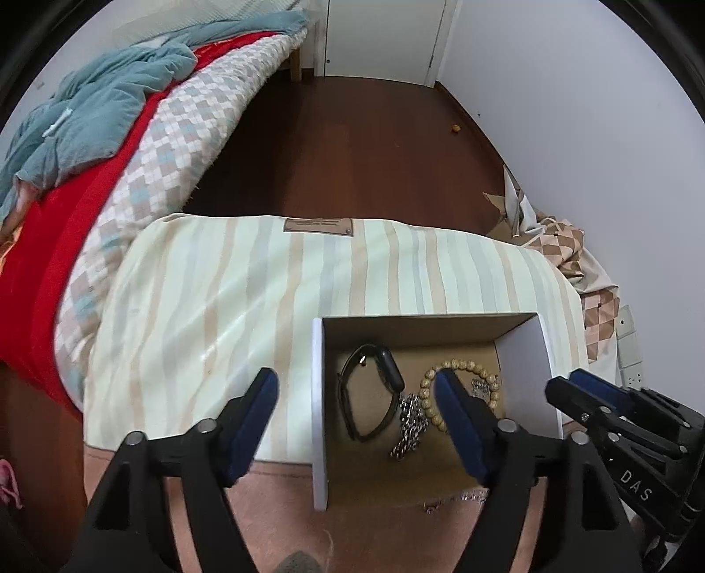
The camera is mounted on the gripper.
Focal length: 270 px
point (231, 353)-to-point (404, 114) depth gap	109.1 centimeters.
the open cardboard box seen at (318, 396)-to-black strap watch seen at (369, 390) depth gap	6.9 centimeters.
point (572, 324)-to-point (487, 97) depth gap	78.9 centimeters.
